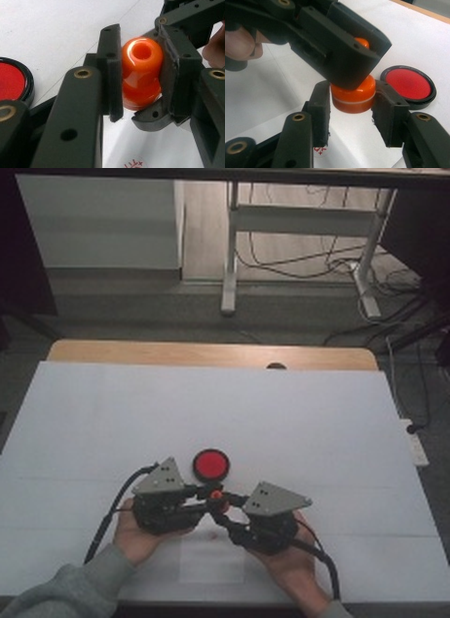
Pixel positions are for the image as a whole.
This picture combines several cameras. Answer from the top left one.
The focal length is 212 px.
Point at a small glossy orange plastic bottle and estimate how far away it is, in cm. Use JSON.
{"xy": [141, 74], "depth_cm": 9.7}
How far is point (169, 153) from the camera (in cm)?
17.1
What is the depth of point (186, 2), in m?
0.141
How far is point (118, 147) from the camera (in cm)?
16.6
